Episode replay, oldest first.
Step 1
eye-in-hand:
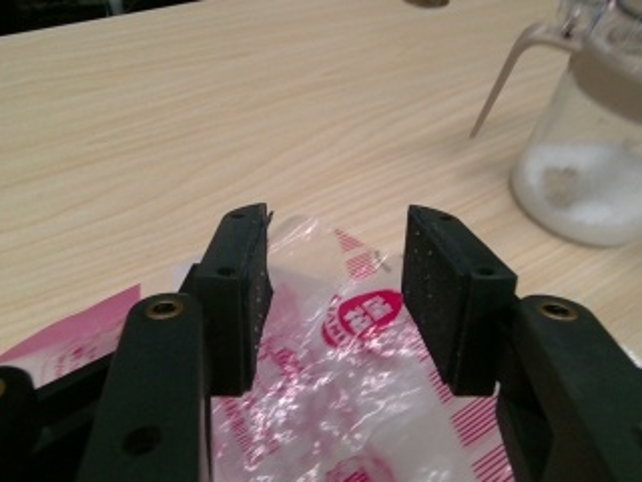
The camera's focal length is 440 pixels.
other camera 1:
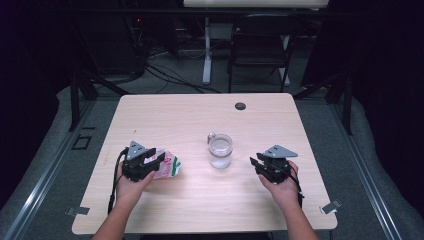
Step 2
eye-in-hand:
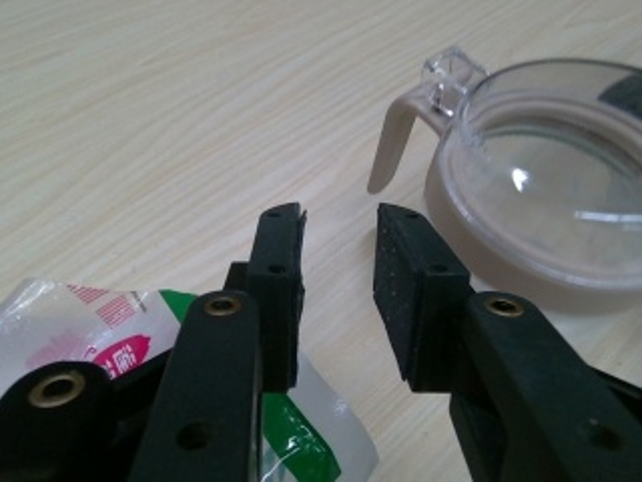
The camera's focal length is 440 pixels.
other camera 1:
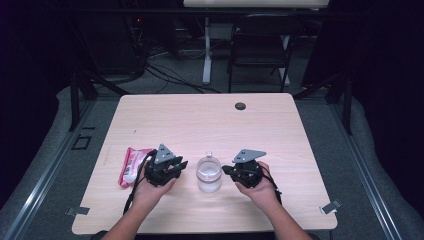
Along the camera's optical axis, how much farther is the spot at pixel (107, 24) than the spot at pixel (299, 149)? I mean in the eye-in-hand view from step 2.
About 7.1 centimeters further away.

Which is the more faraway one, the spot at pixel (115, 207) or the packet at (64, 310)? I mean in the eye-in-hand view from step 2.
That would be the spot at pixel (115, 207).

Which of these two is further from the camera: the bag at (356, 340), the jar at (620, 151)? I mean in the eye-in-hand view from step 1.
The jar is farther.

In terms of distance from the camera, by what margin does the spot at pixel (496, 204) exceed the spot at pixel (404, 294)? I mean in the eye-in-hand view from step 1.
Around 14.1 centimeters, I think.

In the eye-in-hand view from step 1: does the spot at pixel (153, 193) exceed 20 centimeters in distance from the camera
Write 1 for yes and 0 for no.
1

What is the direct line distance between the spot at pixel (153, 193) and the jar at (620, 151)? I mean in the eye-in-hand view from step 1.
Best guess: 24.0 centimeters.

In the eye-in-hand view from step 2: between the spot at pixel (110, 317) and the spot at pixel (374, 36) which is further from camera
That would be the spot at pixel (374, 36).

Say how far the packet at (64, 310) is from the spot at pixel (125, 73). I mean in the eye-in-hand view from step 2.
Looks like 22.2 centimeters.

